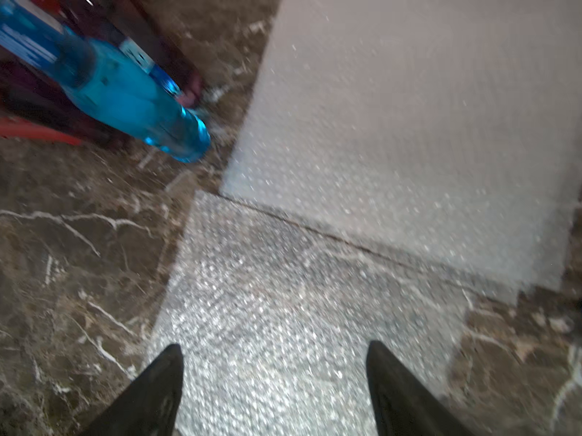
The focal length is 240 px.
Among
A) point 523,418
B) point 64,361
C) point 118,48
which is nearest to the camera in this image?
point 118,48

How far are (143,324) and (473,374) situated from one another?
1.174 feet

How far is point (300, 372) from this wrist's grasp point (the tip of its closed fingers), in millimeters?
196

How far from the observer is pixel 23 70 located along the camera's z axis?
7.83 inches

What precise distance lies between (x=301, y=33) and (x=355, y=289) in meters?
0.27

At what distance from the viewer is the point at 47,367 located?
1.049 ft

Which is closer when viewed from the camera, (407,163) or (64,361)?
(407,163)

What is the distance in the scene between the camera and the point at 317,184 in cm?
26.6

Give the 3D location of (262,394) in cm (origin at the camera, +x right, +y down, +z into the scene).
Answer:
(-3.2, 17.9, 26.6)

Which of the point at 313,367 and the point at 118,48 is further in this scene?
the point at 313,367

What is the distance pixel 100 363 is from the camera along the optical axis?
30.4 centimetres

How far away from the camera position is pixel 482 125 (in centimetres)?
24.2

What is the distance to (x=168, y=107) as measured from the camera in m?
0.22

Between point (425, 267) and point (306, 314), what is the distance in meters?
0.13

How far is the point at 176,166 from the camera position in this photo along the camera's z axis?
0.999ft

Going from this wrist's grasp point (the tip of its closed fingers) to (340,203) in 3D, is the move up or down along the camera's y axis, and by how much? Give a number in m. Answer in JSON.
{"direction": "up", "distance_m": 0.064}

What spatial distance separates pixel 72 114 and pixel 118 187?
0.10 meters

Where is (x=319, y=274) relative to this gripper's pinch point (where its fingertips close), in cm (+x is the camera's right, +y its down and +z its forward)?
(3.6, 0.7, 17.0)

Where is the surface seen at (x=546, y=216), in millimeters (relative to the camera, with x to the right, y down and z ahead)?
(223, -1, 231)

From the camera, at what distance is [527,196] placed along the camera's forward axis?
233 millimetres

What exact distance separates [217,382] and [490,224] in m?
0.32

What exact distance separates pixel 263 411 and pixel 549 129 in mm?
375

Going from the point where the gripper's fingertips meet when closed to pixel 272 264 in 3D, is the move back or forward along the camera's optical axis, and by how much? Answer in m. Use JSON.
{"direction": "forward", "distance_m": 0.179}

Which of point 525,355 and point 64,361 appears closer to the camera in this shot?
point 525,355

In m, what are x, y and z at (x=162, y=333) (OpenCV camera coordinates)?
(-0.160, 0.134, 0.292)

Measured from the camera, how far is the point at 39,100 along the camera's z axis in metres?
0.21

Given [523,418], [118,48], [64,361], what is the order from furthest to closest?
[64,361], [523,418], [118,48]
